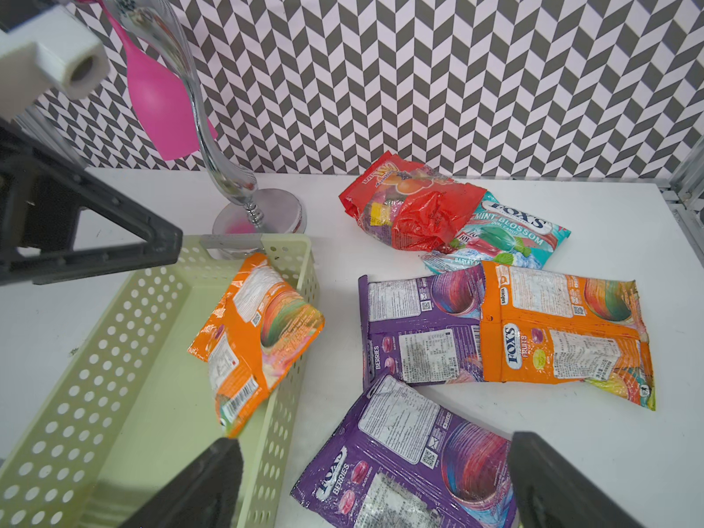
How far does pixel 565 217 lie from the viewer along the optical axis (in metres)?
0.44

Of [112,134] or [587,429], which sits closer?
[587,429]

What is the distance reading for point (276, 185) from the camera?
1.829 feet

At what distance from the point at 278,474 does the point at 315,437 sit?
0.155ft

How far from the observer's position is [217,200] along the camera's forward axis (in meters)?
0.54

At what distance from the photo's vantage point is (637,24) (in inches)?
13.59

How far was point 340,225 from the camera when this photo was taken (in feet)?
1.55

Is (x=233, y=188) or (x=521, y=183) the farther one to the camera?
(x=521, y=183)

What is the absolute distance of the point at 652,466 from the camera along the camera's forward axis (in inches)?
9.97

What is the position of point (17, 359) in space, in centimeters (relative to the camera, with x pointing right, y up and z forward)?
(-42.3, -11.3, 37.1)

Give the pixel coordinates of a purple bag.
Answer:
(410,461)

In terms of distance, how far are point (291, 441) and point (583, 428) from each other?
284 millimetres

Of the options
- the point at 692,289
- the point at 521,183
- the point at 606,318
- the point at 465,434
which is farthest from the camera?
the point at 521,183

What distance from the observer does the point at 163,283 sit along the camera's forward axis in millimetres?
375

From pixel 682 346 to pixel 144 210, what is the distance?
0.51 metres

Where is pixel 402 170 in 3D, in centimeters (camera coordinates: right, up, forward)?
(8.3, 13.8, 47.5)

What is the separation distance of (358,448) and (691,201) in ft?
1.89

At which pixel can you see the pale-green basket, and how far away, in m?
(95, 374), 0.293 m

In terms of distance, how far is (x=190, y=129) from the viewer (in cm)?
42.8
